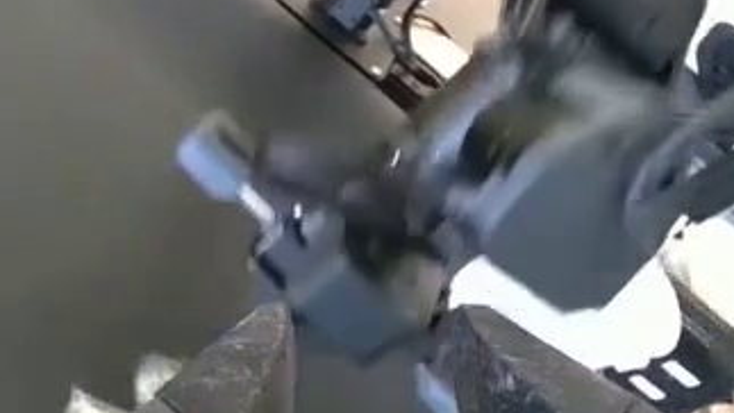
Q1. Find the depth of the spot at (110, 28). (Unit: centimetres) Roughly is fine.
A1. Around 52 cm.

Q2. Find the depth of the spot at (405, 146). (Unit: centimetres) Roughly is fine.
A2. Around 32 cm.

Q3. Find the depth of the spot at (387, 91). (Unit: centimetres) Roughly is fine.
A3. Around 71 cm.

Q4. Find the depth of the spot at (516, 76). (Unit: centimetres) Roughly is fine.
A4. Around 28 cm.

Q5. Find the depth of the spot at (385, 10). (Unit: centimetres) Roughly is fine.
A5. Around 68 cm.

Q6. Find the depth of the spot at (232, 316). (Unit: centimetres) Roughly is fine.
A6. Around 46 cm.

